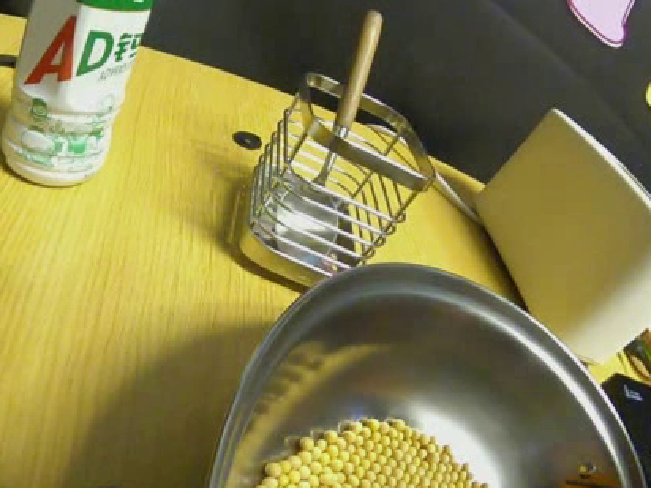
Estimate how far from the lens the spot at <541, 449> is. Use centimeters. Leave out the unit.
26.9
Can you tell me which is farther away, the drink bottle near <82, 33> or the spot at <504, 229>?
spot at <504, 229>
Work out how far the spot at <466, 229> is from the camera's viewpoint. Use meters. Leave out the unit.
0.531
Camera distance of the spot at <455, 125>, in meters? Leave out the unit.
0.757
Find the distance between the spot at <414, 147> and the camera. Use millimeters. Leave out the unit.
303
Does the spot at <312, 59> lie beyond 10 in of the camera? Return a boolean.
true
